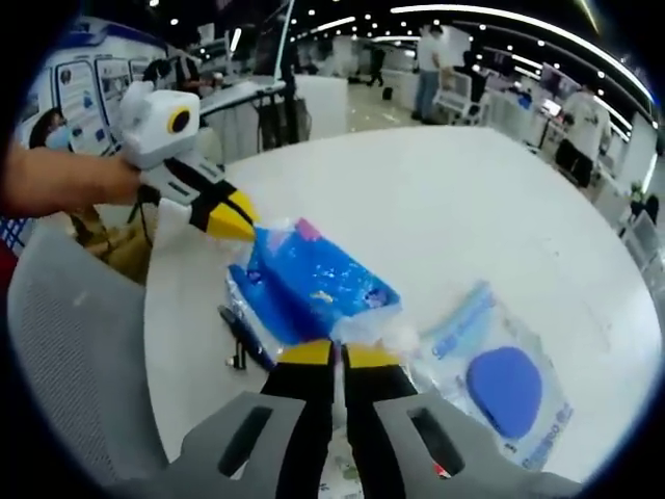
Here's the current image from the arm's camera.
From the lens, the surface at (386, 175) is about 14.4 inches away.
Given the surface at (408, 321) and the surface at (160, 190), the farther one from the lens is the surface at (408, 321).
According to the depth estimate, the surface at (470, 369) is 5.8 inches from the camera.
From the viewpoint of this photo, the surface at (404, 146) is 18.1 inches away.
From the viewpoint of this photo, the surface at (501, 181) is 14.7 inches away.
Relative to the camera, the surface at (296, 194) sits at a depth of 13.0 inches.
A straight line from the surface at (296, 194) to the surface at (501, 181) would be 17.1 inches long.
